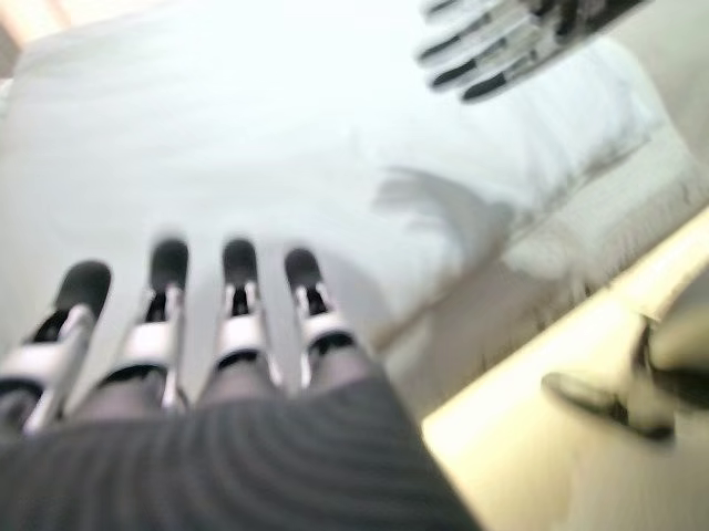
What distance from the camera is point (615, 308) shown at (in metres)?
0.35

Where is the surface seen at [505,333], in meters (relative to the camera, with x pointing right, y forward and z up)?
(0.187, 0.340, -0.068)

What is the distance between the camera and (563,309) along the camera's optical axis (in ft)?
1.14

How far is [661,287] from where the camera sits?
34.2 cm

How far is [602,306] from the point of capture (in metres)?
0.35

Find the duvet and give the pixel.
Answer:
[243,133]

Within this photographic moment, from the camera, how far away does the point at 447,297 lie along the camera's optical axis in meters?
0.35

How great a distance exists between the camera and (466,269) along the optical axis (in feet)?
1.17

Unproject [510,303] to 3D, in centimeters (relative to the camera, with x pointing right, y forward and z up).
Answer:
(19.4, 34.6, -3.8)

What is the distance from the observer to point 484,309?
13.57 inches

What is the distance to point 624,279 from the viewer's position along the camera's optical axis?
35.5cm
